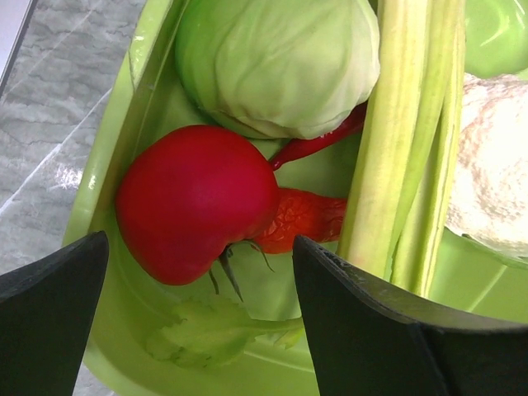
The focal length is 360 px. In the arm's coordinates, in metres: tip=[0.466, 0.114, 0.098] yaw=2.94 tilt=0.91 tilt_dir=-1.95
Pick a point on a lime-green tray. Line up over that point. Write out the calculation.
Lime-green tray: pixel (514, 35)
Going straight down, the gripper lands at: (196, 240)
Gap right in the picture ≈ 0.260 m
Gap up in the picture ≈ 0.148 m
Picture right, in the arm's axes = (cos(yaw), sin(yaw)) = (cos(2.94), sin(2.94)) = (-0.980, 0.200)
Picture up, in the arm's axes = (-sin(yaw), cos(yaw)) = (-0.200, -0.980)
Move = gap right · picture right + gap up · picture up = 0.260 · (-0.980, 0.200) + 0.148 · (-0.200, -0.980) = (-0.284, -0.093) m
New position = tip + move = (0.466, 0.114) + (-0.284, -0.093) = (0.182, 0.021) m
Length of the move = √((-0.284)² + (-0.093)²) = 0.299 m
Lined up before the move (within 0.02 m)? 0.299 ≥ 0.02, so no
